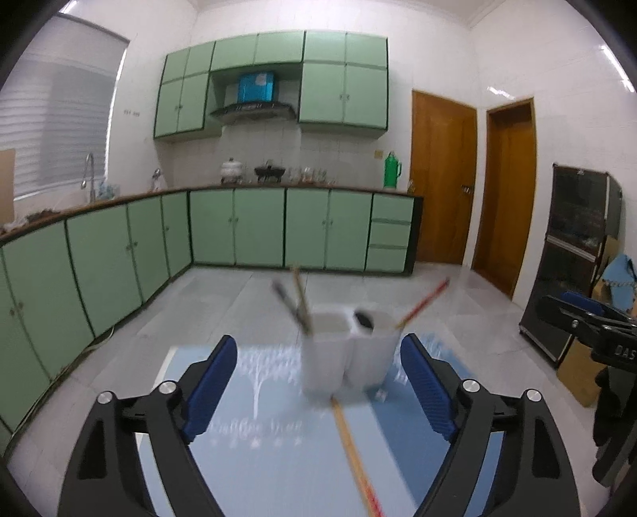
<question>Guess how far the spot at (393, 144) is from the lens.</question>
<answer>About 2.28 m.</answer>
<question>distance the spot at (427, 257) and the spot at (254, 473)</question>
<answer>About 2.90 m.</answer>
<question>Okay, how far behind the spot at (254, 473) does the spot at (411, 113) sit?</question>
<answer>About 1.92 m.</answer>
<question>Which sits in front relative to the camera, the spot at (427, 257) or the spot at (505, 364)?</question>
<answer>The spot at (505, 364).</answer>
